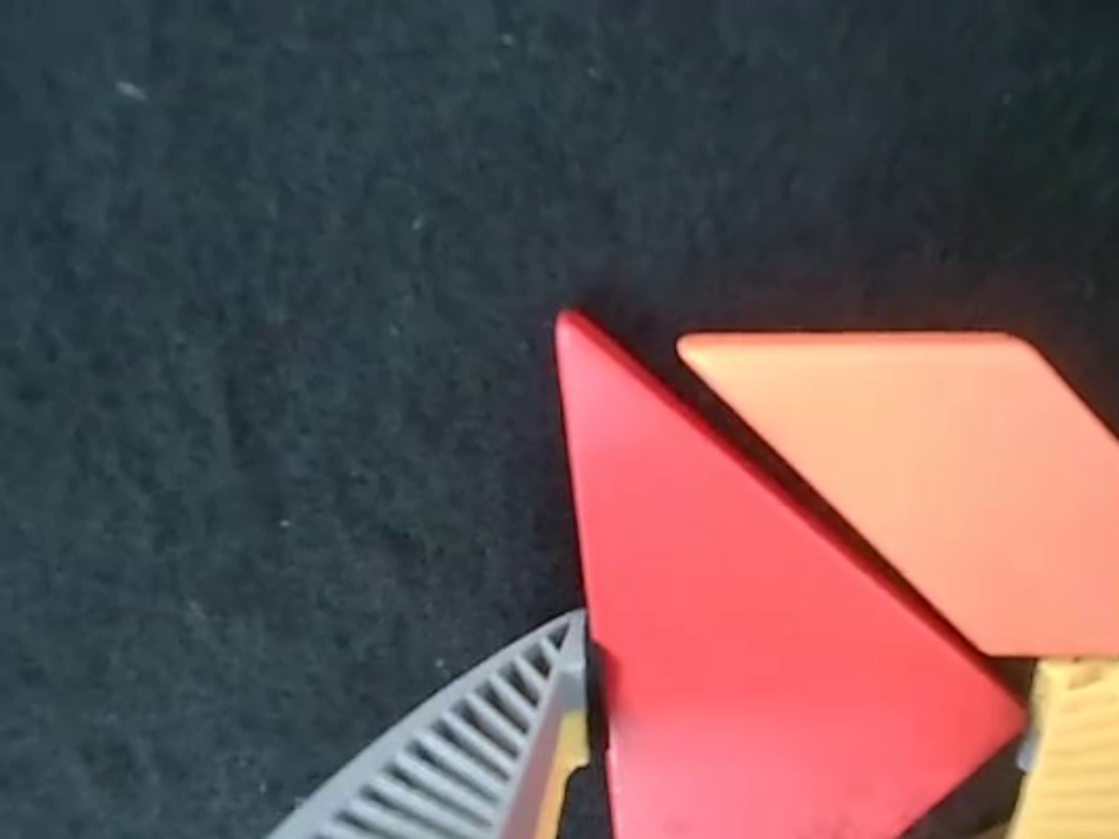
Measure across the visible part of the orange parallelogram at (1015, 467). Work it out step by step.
True span ~ 2.5 cm
Endpoints: (907, 578), (1081, 401)
Apparent span = sqrt((1081 - 907)**2 + (578 - 401)**2) = 248 px
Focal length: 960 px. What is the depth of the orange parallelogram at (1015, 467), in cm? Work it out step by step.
Distance from the camera = focal length * true span / apparent span = 960 * 2.5 / 248 = 9.7 cm
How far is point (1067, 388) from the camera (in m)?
0.099
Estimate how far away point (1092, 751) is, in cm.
9.8
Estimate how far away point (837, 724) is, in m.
0.105
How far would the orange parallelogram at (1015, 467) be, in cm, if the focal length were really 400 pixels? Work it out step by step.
Distance from the camera = focal length * true span / apparent span = 400 * 2.5 / 248 = 4.0 cm
